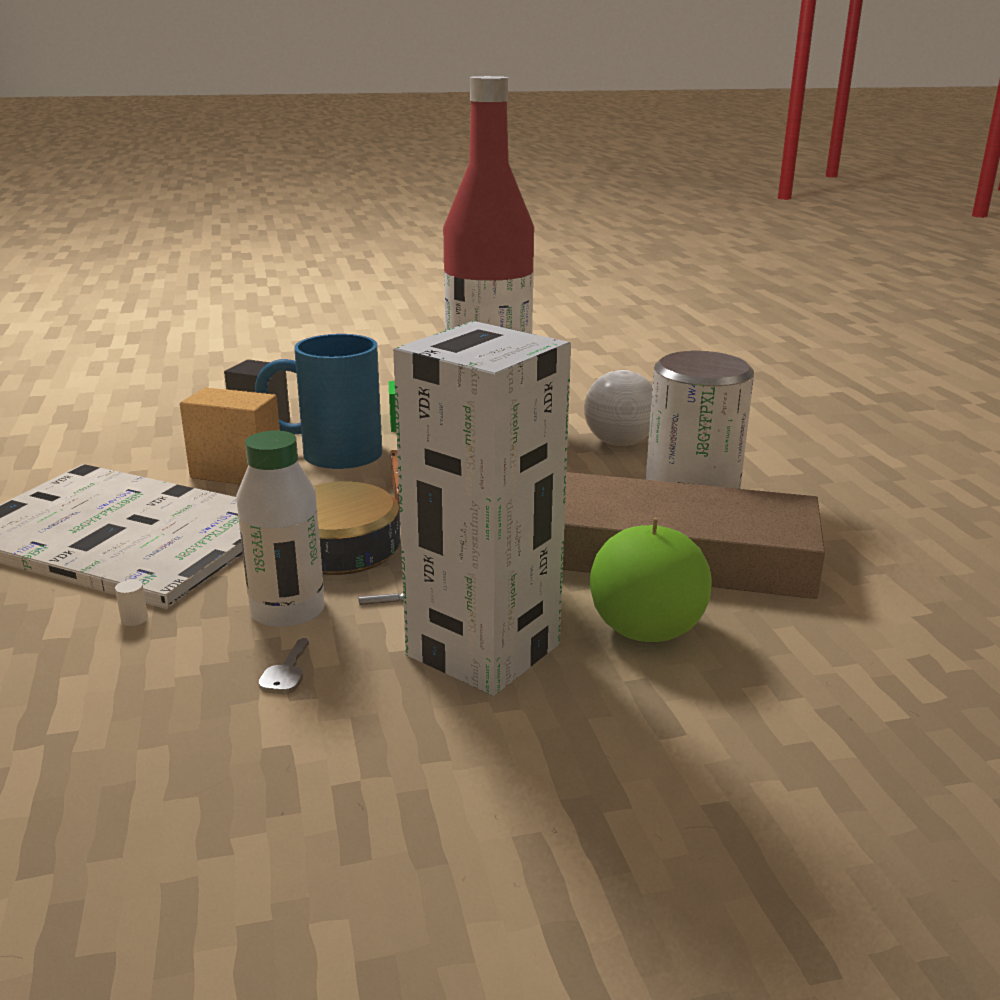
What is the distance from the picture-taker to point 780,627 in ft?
2.085

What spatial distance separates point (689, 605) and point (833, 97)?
15.873 ft

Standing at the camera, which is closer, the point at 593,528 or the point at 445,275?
the point at 593,528

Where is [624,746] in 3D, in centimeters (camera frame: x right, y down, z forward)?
(6.5, 12.9, 53.1)

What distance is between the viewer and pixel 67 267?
151.5 centimetres

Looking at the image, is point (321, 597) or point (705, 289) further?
point (705, 289)

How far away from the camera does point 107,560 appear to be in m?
0.686

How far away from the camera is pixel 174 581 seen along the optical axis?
662mm

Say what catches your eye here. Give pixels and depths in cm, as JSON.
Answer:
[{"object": "bottle", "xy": [279, 533], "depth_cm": 60.5}, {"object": "box", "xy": [482, 498], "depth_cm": 52.1}]

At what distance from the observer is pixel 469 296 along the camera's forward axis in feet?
2.735

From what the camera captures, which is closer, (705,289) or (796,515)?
(796,515)

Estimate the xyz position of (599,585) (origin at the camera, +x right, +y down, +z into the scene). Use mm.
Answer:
(59, 51, 601)

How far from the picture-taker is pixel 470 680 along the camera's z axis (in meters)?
0.576

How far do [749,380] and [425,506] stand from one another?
30.9cm

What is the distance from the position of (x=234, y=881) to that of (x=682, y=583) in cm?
28.7

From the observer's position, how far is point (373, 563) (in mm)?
694

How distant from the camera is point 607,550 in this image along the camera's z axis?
0.606m

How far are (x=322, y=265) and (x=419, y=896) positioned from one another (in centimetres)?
124.0
